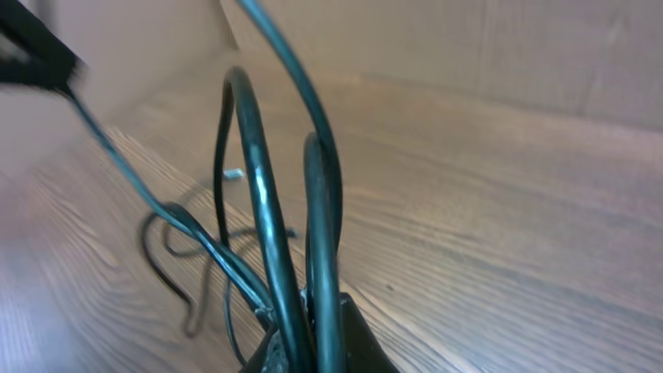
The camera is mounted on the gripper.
For this image, is the camera closer to the spot at 151,118 or not, when compared with the spot at 361,116?

no

For this image, is the camera closer to the spot at 534,133 or not, when compared with the spot at 573,280?

no

For this image, is the camera closer to the spot at 617,169 or not, when compared with the spot at 519,84?

yes

Give the depth of the spot at 479,269 relative to the camera. Reply in plain English.

Maybe 0.346m.

